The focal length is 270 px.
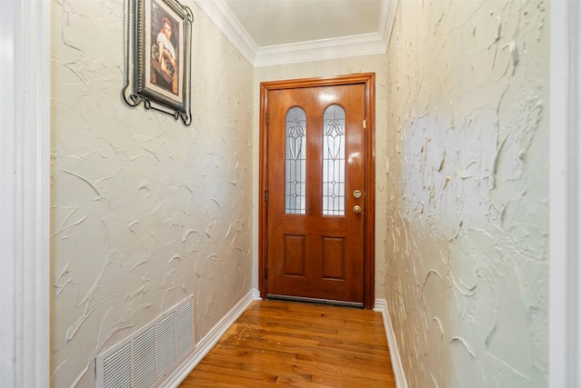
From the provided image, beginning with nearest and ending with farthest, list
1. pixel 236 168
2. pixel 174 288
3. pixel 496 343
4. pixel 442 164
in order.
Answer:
pixel 496 343 < pixel 442 164 < pixel 174 288 < pixel 236 168

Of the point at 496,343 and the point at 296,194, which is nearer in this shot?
the point at 496,343

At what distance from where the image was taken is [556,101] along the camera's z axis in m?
0.33

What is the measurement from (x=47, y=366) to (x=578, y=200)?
4.38 feet

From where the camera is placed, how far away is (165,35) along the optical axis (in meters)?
1.36

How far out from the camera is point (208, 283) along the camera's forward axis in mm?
1829

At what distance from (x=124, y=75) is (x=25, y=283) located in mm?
845

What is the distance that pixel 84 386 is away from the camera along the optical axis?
0.99 metres

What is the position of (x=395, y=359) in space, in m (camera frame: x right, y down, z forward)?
(0.62, 0.98, 1.59)

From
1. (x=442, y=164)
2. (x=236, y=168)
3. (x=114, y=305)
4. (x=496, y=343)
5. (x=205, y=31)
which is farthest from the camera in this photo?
(x=236, y=168)

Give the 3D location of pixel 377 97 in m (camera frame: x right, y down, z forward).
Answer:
(0.77, -0.85, 2.38)

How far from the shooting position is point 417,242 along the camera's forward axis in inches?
43.4

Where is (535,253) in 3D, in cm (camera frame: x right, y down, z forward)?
(35, 9, 39)

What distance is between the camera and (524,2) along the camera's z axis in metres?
0.42

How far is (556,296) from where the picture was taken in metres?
0.33

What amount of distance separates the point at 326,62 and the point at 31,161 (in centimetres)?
230

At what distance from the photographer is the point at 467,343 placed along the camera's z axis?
62 centimetres

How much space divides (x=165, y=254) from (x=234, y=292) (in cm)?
97

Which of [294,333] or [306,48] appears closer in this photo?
[294,333]

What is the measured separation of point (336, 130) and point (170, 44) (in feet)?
4.96

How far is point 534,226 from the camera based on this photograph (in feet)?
1.29

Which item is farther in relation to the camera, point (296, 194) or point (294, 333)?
point (296, 194)

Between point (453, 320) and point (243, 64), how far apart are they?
2.39 m
